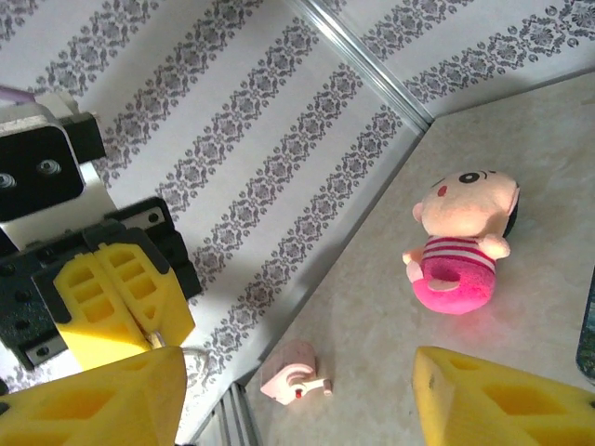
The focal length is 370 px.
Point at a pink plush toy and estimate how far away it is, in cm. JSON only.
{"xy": [466, 213], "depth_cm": 40.2}
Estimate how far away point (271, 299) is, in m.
0.803
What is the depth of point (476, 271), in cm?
37.5
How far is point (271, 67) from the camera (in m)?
0.758
